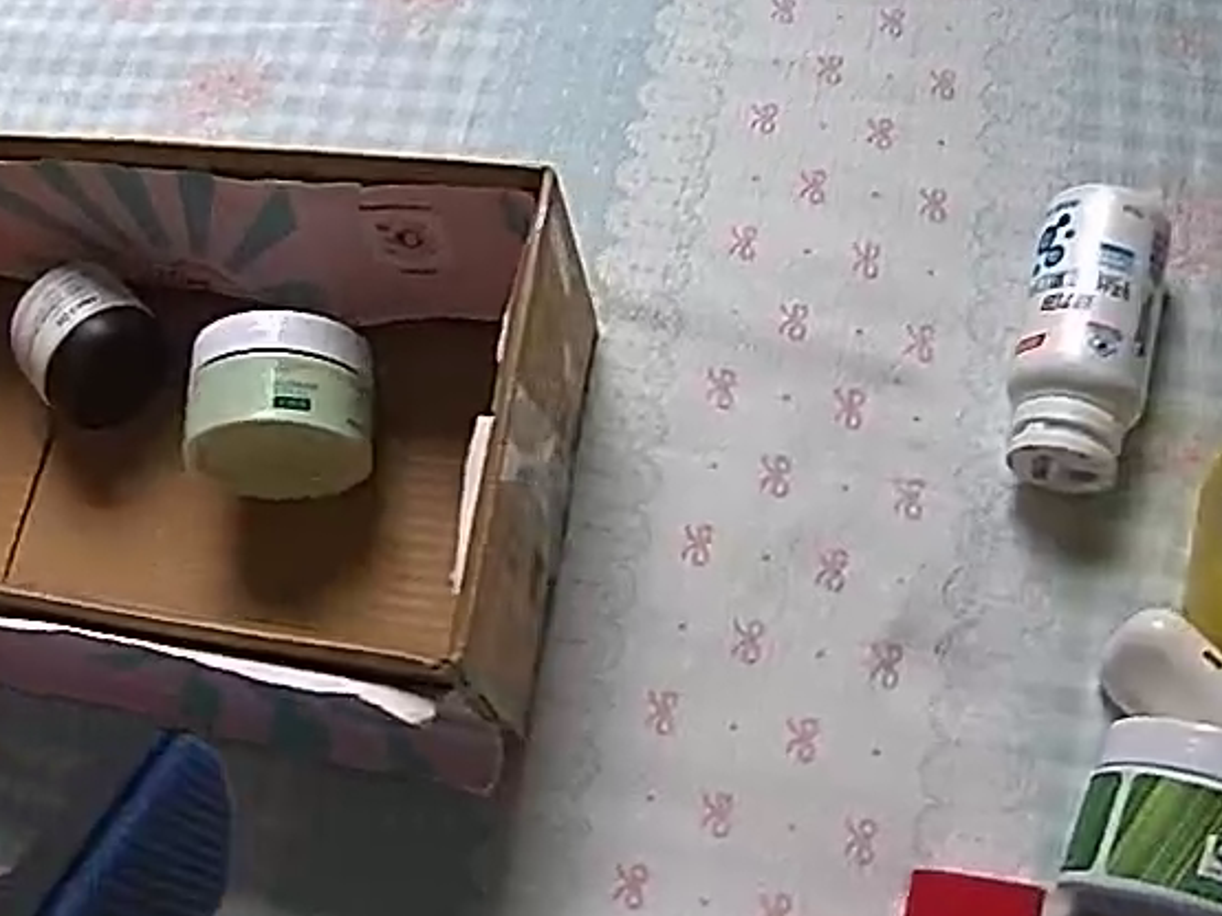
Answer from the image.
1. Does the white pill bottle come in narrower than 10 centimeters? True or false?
true
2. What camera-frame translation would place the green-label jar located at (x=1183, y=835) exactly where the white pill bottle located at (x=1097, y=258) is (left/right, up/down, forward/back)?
left: 0.5 centimeters, up: 17.4 centimeters, forward: 10.6 centimeters
